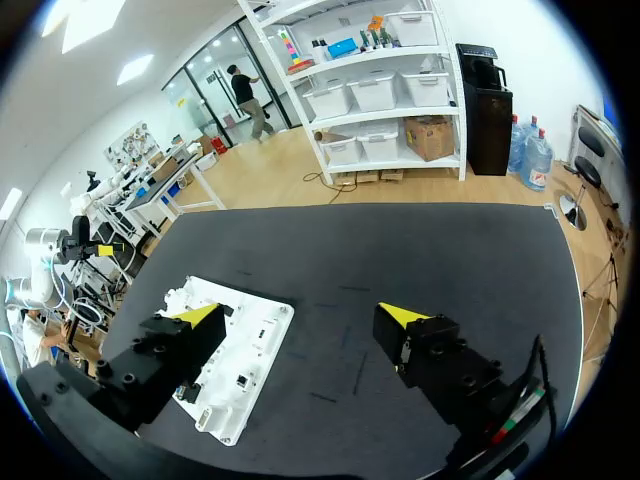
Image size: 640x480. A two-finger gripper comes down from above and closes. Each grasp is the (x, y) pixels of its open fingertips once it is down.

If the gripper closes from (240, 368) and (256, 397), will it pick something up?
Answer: Yes

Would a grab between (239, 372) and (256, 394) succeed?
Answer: Yes

